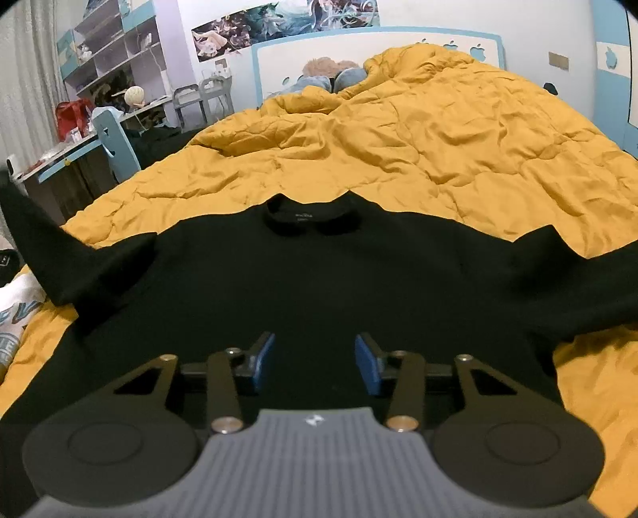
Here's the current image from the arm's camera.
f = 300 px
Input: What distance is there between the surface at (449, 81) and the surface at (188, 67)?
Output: 188.0 centimeters
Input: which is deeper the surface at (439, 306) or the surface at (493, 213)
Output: The surface at (493, 213), it's more distant.
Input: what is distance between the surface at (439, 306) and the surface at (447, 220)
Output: 16.2 centimeters
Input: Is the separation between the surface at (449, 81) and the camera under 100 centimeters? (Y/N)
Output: Y
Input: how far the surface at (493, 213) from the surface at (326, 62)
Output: The distance is about 153.0 centimeters.
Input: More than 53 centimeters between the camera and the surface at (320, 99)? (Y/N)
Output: Y
